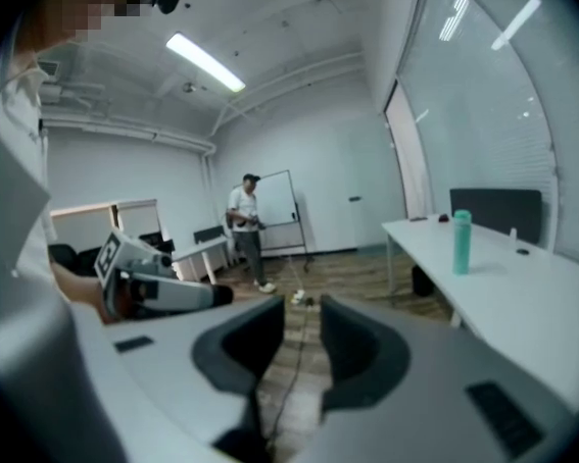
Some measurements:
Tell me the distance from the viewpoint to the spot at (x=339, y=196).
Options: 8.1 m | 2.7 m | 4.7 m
2.7 m
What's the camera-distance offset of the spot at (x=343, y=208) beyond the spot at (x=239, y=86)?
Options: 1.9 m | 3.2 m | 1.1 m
1.1 m
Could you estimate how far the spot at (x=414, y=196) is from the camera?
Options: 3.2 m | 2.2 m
2.2 m
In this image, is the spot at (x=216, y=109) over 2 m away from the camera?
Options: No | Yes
Yes
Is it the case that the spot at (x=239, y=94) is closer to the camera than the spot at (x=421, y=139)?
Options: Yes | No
No
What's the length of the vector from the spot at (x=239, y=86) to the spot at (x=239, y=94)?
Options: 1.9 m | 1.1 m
1.1 m
